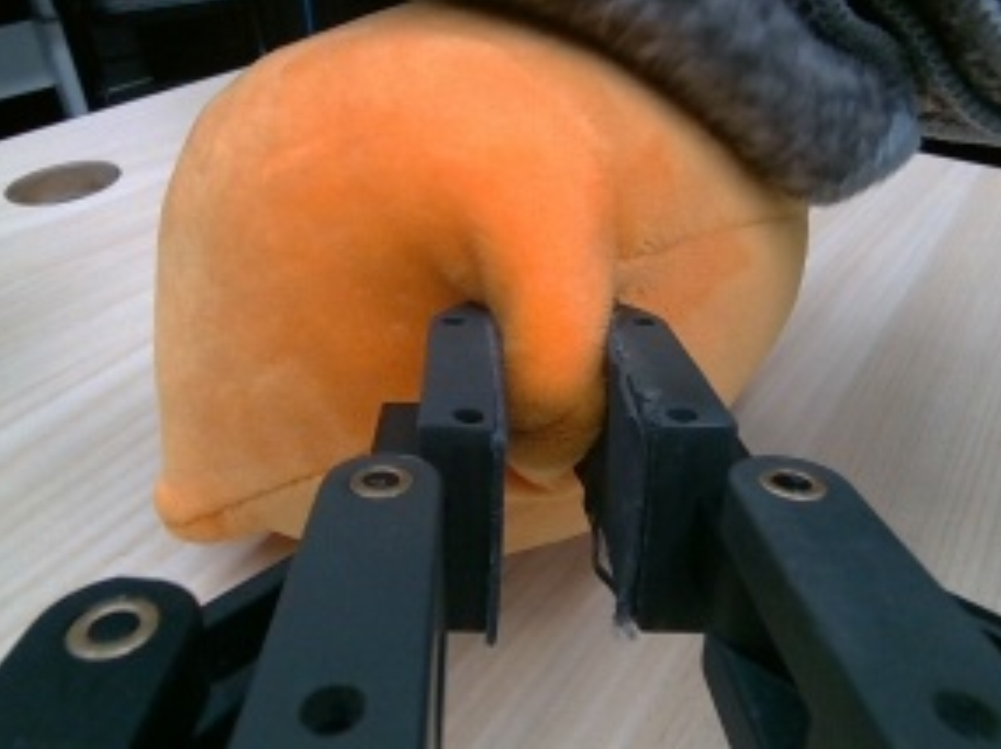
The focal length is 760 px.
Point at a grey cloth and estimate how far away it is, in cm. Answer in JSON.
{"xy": [859, 26], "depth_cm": 11.2}
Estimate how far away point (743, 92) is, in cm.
11.1
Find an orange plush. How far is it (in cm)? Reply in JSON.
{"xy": [435, 162], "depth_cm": 9.0}
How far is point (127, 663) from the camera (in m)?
0.053
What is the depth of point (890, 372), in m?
0.216
